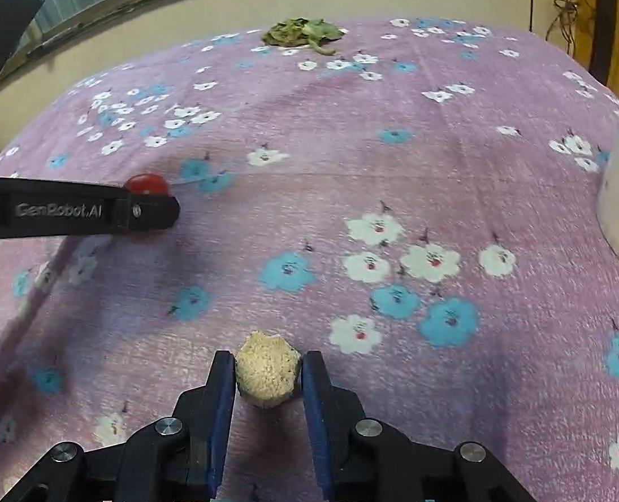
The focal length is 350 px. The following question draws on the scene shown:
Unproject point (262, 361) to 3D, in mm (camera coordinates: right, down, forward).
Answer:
(-15, 37, 111)

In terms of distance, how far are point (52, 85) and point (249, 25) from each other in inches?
37.23

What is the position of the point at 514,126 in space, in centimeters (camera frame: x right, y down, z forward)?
(16.2, -9.7, 22.4)

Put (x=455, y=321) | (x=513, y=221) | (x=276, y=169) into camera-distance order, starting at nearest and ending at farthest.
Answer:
(x=455, y=321)
(x=513, y=221)
(x=276, y=169)

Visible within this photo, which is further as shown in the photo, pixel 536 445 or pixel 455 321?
pixel 455 321

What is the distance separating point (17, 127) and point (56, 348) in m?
1.906

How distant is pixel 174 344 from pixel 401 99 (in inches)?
9.76

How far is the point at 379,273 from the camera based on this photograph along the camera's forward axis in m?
0.156

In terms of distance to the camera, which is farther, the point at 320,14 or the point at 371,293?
the point at 320,14

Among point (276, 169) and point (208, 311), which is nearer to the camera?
point (208, 311)

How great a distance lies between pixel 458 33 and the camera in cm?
39.5

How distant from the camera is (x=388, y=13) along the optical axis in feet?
3.088

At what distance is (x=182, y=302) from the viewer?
0.516ft

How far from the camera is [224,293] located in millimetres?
158

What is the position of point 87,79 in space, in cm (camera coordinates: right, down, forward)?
(-43.4, -36.1, 53.8)

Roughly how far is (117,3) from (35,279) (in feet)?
4.693

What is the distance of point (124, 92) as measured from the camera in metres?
0.405

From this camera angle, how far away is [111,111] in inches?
14.34

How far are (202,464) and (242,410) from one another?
0.191 ft

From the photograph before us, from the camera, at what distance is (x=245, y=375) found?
0.111m

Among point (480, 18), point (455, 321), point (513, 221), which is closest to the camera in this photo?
point (455, 321)

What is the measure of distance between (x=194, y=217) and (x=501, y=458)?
196 millimetres

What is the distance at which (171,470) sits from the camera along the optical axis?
6.1 cm
